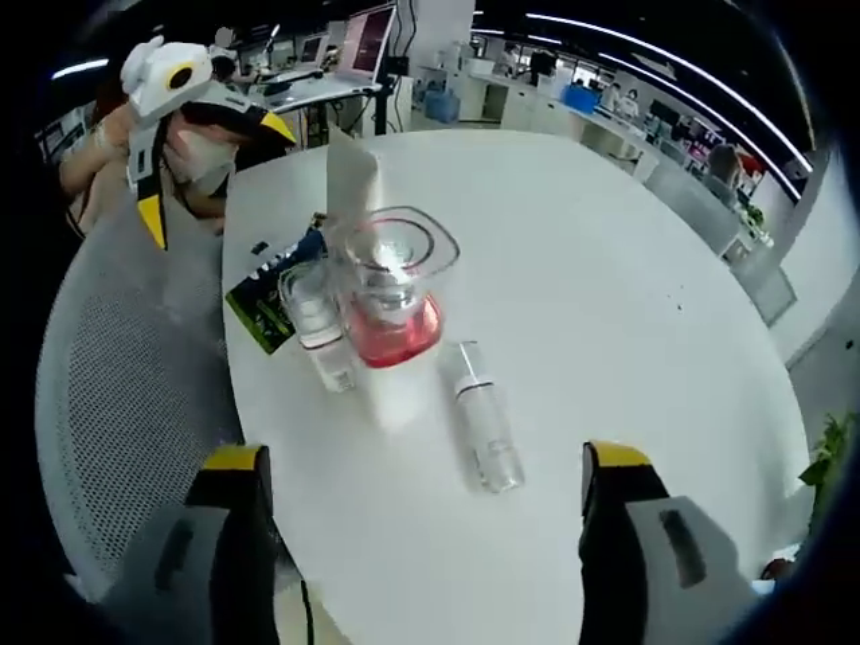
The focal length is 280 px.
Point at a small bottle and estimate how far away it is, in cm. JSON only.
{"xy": [479, 409], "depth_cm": 19.7}
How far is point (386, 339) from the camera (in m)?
0.11
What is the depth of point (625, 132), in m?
1.77
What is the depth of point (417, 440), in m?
0.20
